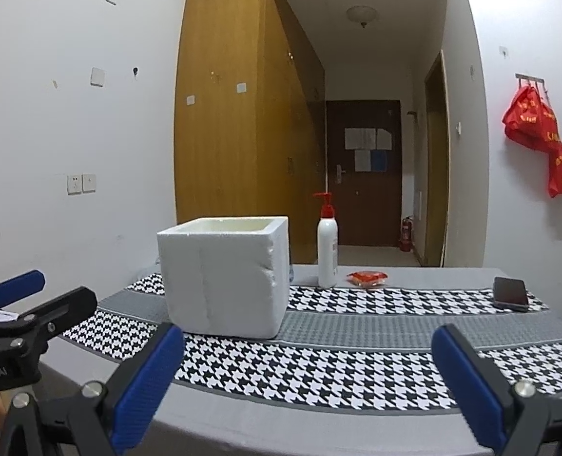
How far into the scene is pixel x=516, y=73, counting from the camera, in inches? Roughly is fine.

42 inches

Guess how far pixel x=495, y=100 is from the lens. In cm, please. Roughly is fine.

114 centimetres

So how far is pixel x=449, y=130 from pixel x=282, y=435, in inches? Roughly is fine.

90 inches

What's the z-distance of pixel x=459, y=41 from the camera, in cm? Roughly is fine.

139 centimetres

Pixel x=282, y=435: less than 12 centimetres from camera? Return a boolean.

false

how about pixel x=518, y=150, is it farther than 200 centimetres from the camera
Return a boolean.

false

